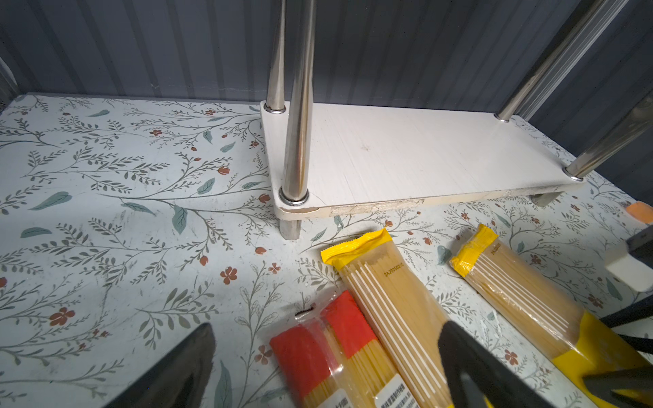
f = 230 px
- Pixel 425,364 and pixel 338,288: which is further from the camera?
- pixel 338,288
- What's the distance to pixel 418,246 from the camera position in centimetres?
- approximately 30.5 centimeters
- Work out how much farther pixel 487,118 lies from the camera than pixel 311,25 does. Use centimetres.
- approximately 33.4 centimeters
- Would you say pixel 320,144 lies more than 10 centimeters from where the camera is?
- yes
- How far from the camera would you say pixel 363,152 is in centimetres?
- approximately 30.3 centimeters
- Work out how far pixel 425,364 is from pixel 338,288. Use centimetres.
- approximately 9.8 centimeters
